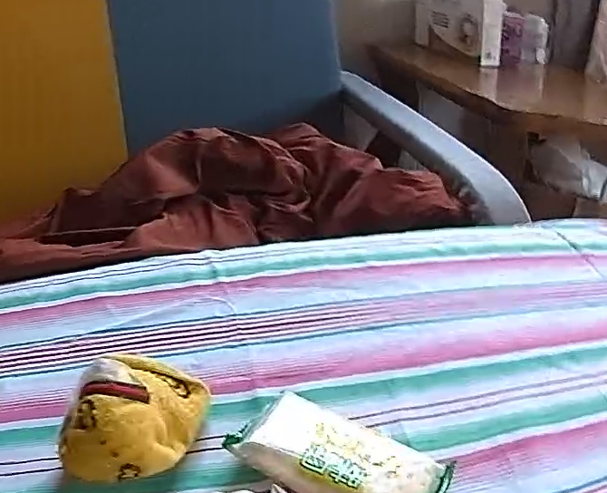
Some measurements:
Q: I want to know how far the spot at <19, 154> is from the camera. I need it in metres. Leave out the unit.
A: 0.825
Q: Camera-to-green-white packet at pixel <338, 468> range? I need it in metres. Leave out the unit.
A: 0.239
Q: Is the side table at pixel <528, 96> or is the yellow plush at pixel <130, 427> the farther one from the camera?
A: side table
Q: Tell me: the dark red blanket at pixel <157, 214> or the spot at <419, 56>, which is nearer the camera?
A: dark red blanket at pixel <157, 214>
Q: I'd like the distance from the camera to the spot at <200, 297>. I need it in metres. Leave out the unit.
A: 0.377
